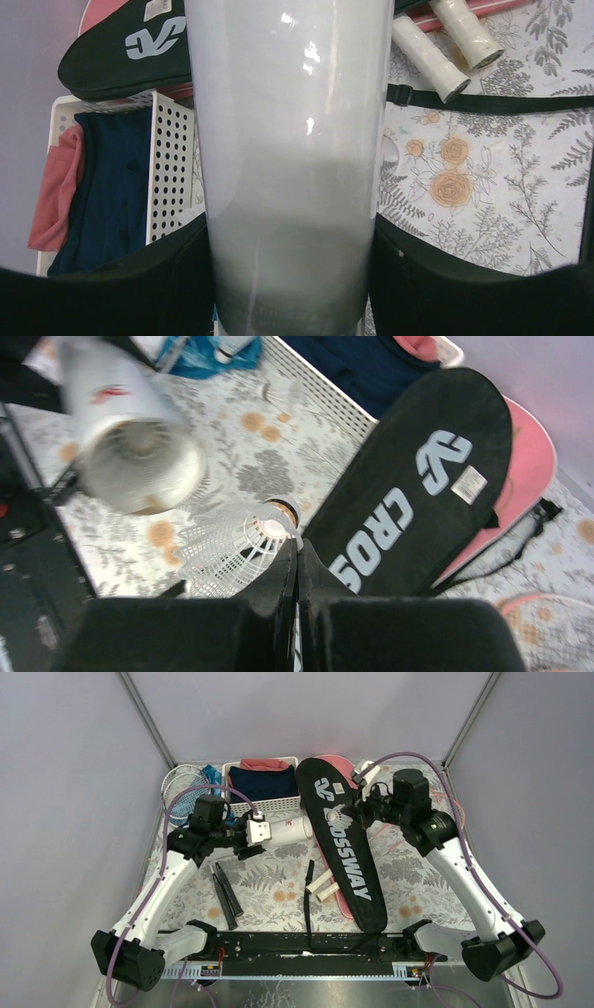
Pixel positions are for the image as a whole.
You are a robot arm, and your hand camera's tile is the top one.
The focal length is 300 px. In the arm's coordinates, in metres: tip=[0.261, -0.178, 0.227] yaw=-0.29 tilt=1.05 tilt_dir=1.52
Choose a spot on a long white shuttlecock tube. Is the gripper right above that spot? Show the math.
Long white shuttlecock tube: pixel (290, 140)
Where the gripper would land: (294, 209)
Error right in the image ≈ 0.027 m
Error up in the image ≈ 0.017 m
Image right, in the arm's axes = (cos(yaw), sin(yaw)) = (cos(-0.29), sin(-0.29)) = (0.958, -0.286)
Image up, in the arm's axes = (-sin(yaw), cos(yaw)) = (0.286, 0.958)
Move = error right × image right + error up × image up = 0.027 × (0.958, -0.286) + 0.017 × (0.286, 0.958) = (0.031, 0.009) m
Goal = tip + move = (0.261, -0.178) + (0.031, 0.009) = (0.292, -0.169) m
Distance to move = √(0.031² + 0.009²) = 0.032 m
Lined up (within 0.02 m)? 0.032 ≥ 0.02, so no
